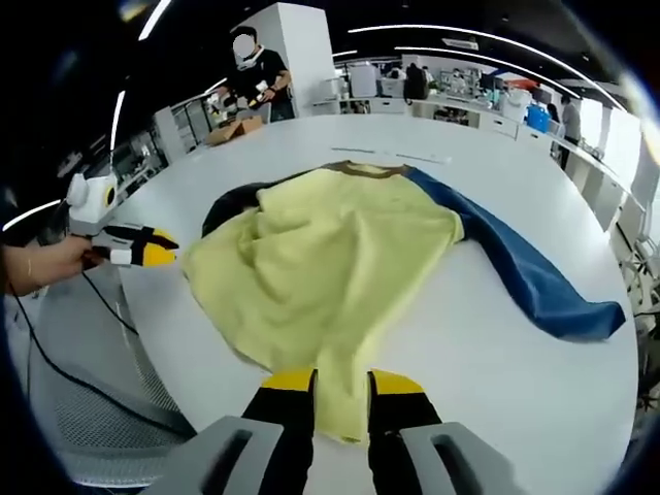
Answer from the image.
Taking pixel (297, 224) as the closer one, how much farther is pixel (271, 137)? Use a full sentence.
The front-to-back separation from pixel (297, 224) back to pixel (271, 137) is 50.5 centimetres.

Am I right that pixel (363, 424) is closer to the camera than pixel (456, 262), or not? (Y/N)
Y

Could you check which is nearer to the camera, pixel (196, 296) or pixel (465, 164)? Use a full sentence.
Between pixel (196, 296) and pixel (465, 164), the one closer to the camera is pixel (196, 296).

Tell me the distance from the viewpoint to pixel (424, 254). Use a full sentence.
Pixel (424, 254) has a depth from the camera of 19.5 centimetres.

